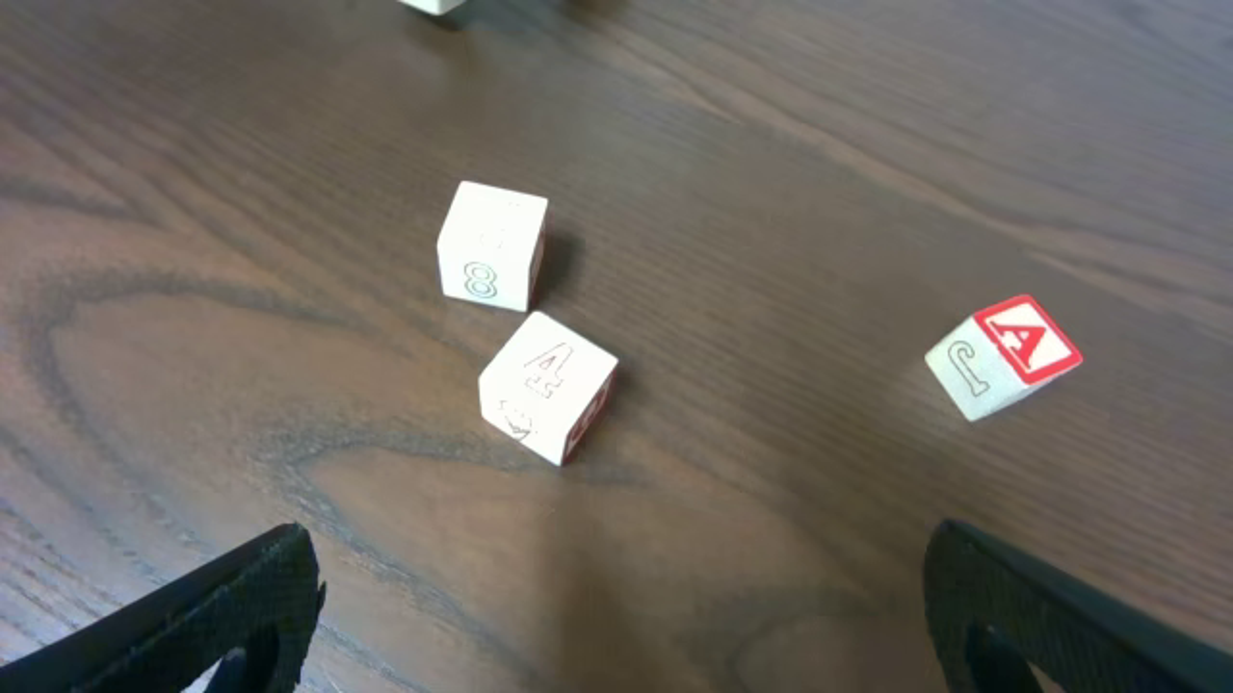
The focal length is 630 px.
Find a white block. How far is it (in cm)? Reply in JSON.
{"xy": [546, 382], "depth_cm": 17.5}
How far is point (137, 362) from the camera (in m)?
0.194
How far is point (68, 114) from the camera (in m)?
0.239
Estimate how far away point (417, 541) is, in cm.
17.9
